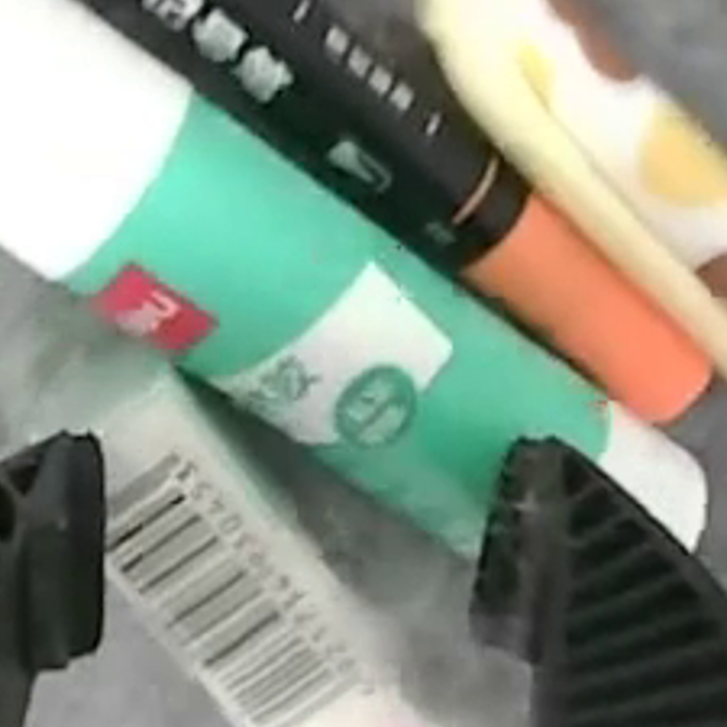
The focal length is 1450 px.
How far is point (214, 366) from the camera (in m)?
0.126
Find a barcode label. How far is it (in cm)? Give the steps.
Position in the image: (276, 676)
Endpoints: (122, 485), (314, 712)
Apparent span = √((314 - 122)² + (712 - 485)²) = 297 px
Actual span ≈ 2.7 cm
Distance = focal length · actual span / apparent span = 1450 · 2.7 / 297 = 13.2 cm
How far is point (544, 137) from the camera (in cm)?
13.0
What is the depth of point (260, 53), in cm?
12.7
